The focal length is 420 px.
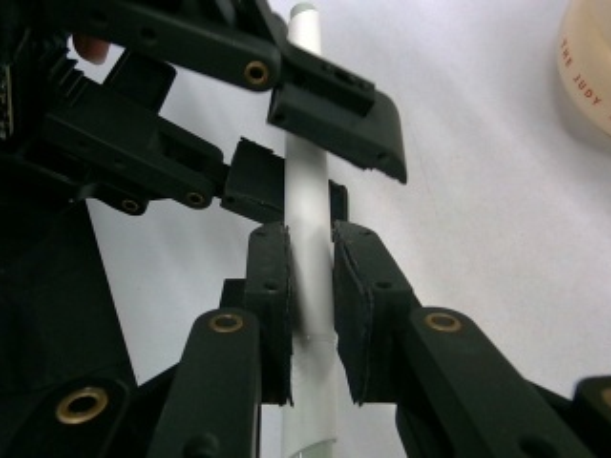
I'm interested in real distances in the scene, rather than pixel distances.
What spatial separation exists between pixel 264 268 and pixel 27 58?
3.07 inches

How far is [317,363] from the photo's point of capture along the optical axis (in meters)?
0.085

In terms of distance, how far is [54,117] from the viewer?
10.6 centimetres

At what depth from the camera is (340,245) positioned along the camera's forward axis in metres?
0.089

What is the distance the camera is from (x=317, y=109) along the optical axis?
0.081m

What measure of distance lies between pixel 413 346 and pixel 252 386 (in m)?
0.027

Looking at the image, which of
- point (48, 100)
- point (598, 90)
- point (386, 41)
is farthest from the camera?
point (386, 41)

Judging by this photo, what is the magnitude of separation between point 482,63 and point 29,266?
29.5cm

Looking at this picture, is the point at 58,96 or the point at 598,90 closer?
the point at 58,96

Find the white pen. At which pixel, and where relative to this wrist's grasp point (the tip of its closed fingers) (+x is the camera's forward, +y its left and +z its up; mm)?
(308, 191), offset (-16, 0, 15)

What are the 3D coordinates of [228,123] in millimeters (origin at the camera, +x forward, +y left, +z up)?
(225, 43, 58)

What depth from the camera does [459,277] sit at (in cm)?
17.6

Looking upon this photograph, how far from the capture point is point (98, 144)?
0.112m

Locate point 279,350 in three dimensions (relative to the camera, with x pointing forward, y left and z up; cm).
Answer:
(7.2, 0.5, -2.1)

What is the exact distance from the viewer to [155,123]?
0.124 meters

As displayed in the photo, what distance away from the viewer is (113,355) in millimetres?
239

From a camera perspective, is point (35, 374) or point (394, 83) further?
point (35, 374)

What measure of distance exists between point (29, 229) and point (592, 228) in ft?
1.087
